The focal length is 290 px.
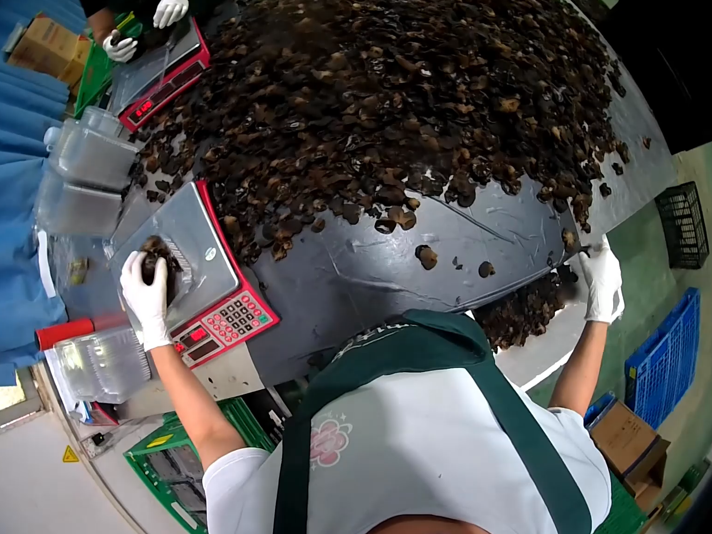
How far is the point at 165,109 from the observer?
52.6cm

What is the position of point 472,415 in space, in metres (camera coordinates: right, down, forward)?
(0.104, 0.128, 0.211)

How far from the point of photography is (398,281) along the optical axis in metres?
0.508

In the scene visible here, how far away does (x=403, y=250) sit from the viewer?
505 mm

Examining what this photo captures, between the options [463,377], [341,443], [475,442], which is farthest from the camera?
[463,377]

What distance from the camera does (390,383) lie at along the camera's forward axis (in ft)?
0.836

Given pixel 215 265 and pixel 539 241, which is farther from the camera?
pixel 539 241

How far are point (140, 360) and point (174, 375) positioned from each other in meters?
0.301

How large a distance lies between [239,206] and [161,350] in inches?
12.01

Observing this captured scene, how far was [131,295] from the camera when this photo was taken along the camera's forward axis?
1.174 ft

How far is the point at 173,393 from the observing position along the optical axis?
34.5 centimetres

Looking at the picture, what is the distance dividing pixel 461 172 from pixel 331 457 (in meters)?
0.485

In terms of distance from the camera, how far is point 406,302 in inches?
19.90

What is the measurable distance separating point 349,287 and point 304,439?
1.039ft

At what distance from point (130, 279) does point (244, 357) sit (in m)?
0.280

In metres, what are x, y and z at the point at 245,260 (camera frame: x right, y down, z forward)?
(-0.210, -0.012, 0.519)

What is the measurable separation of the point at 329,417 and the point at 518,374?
73.7 centimetres

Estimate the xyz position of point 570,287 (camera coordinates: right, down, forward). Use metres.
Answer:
(0.864, 0.073, 0.903)

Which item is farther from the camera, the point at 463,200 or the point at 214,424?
the point at 463,200

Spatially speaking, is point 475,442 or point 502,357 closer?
point 475,442

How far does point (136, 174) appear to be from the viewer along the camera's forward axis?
54.3 centimetres

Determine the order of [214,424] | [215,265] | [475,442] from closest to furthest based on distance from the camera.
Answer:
[475,442], [214,424], [215,265]

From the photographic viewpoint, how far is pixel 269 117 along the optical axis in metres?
0.499
